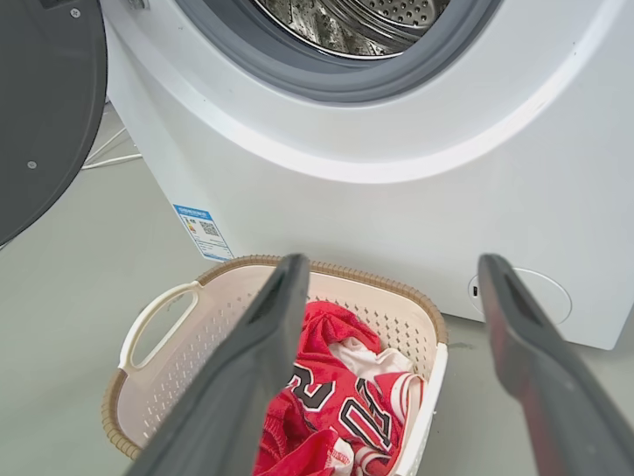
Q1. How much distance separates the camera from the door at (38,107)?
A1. 454 mm.

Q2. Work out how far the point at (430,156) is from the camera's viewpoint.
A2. 409 mm.

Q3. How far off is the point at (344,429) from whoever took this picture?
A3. 412 mm.

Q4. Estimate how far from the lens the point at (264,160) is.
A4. 508 mm.

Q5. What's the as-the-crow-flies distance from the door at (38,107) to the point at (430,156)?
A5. 381 mm.

